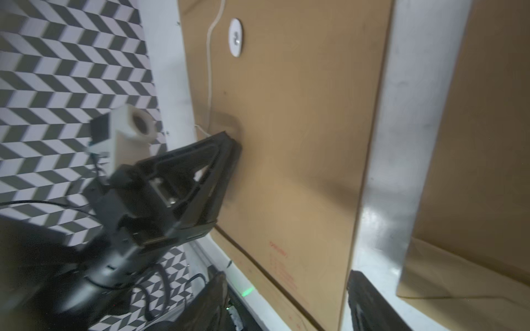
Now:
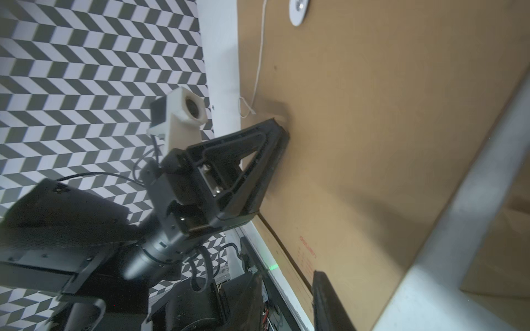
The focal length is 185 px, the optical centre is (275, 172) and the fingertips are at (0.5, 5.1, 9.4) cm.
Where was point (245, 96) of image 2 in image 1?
[200, 123]
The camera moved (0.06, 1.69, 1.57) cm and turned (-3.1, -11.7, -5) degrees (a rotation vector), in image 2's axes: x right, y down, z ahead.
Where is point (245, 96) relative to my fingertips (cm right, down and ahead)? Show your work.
Same point in image 1: (200, 123)
Lens distortion: small, but non-square pixels can throw off triangulation
Depth ≈ 24.0 cm
Right of the camera ≈ -3.9 cm
Down from the camera ≈ -9.2 cm
From the fingertips = (right, down, depth) - fingertips = (-3.9, -9.2, 24.0) - (0.5, 5.1, 9.4) = (-4.4, -14.3, 14.6) cm
Would the fingertips close on that exact spot? no
